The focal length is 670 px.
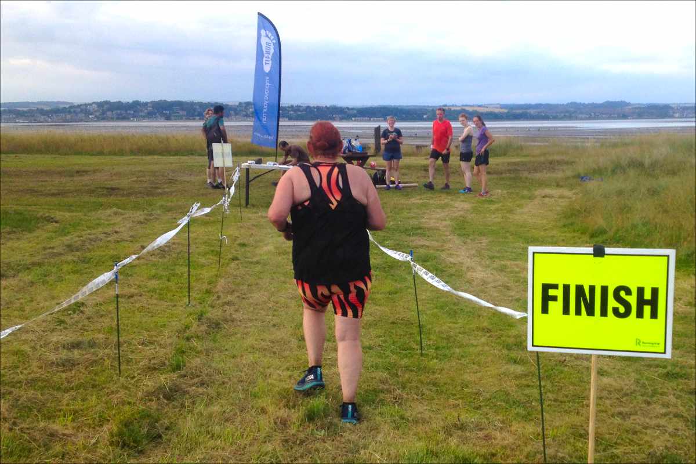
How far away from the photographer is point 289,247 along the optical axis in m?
9.45

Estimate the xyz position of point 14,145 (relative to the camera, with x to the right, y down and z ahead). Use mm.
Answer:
(-13448, -3476, 27062)

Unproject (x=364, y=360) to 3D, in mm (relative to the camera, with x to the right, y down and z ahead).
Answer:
(128, 994, 5188)

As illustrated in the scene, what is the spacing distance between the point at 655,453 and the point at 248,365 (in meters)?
2.80

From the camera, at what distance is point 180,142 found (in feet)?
93.6

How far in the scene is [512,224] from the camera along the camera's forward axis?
11180 mm

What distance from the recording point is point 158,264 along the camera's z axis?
27.3ft

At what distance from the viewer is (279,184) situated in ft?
12.9

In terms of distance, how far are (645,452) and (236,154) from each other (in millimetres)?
23922

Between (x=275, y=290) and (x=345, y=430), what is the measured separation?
334 cm

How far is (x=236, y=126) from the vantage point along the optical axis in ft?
251

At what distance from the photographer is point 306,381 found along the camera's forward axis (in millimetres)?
4504

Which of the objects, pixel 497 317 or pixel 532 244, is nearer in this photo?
pixel 497 317

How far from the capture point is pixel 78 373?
4.89 m

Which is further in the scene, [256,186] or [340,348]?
[256,186]

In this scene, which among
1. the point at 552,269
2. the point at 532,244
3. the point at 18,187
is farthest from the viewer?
the point at 18,187

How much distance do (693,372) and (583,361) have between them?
78cm

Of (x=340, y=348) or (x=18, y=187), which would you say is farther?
(x=18, y=187)

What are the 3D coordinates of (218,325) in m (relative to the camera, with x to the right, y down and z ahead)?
(-1.16, 0.84, 5.98)

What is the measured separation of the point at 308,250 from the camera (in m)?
3.94

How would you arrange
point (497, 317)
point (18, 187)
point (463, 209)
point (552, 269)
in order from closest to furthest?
point (552, 269) < point (497, 317) < point (463, 209) < point (18, 187)

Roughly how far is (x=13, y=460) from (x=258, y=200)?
34.5ft

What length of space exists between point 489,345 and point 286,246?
14.8 ft
